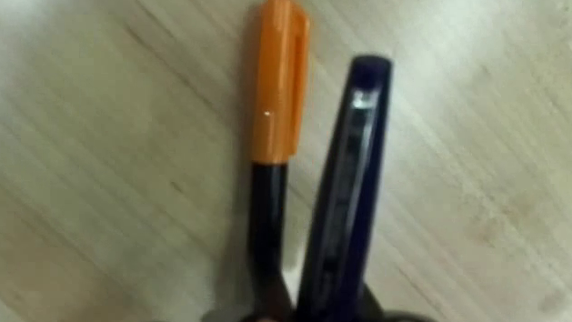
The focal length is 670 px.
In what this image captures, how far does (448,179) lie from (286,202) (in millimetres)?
47

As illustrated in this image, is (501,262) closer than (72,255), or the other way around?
(72,255)

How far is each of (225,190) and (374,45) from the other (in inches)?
2.15

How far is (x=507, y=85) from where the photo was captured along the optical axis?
0.20 metres

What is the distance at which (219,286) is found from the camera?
0.19 metres

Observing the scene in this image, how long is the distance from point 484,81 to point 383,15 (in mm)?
34

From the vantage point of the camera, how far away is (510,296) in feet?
0.68

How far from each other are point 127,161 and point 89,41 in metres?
0.03

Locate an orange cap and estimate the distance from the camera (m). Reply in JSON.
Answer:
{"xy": [281, 80], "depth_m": 0.172}

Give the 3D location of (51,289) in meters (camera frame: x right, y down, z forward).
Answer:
(-0.064, 0.035, 0.175)

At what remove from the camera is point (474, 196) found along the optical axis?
0.656 feet

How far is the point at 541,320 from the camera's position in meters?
0.21

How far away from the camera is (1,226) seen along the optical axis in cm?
16.9

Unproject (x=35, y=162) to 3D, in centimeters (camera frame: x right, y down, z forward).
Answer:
(-6.6, 0.0, 16.8)

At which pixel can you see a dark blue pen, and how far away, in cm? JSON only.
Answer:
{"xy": [344, 171], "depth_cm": 13.0}

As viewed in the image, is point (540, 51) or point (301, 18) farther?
point (540, 51)

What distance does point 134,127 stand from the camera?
173 mm

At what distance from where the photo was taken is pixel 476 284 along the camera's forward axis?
0.673 ft
